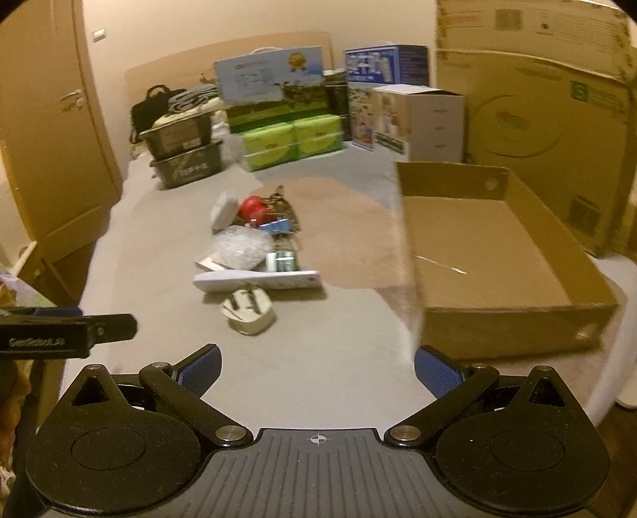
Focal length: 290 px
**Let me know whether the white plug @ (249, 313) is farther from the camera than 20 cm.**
Yep.

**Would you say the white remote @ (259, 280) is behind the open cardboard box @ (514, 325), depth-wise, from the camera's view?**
Yep.

